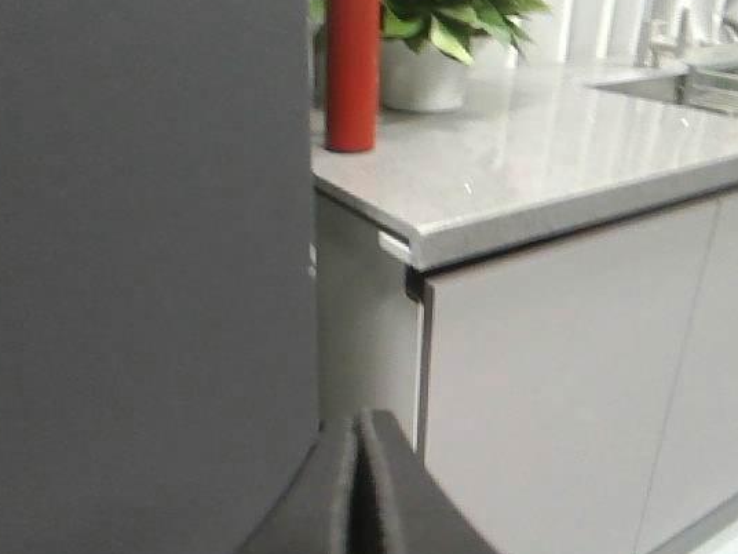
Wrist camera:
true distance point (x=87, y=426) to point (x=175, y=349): 74 mm.
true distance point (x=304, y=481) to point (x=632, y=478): 1112 mm.
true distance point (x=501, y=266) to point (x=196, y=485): 396 mm.
